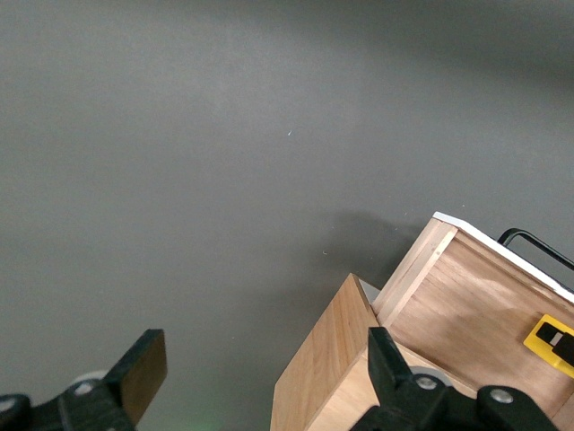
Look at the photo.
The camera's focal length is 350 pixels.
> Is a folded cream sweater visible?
No.
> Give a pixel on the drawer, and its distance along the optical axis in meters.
(475, 297), 0.456 m
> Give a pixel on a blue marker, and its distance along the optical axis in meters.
I'd need a view that shows the blue marker, and this one doesn't.
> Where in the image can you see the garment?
I'd need a view that shows the garment, and this one doesn't.
